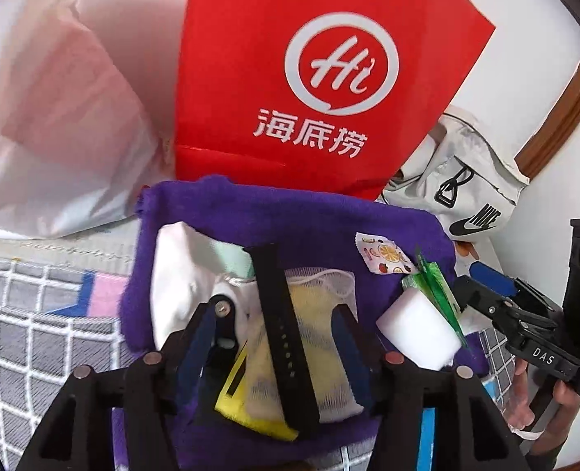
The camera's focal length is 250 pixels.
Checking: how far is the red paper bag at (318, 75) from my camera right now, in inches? roughly 5.9 inches
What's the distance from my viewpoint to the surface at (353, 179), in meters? roughly 0.246 meters
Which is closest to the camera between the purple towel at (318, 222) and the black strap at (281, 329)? the black strap
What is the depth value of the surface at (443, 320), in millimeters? roughly 186 millimeters
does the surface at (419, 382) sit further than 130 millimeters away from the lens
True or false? false
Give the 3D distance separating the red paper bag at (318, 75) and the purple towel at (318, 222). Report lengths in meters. roughly 0.140 meters
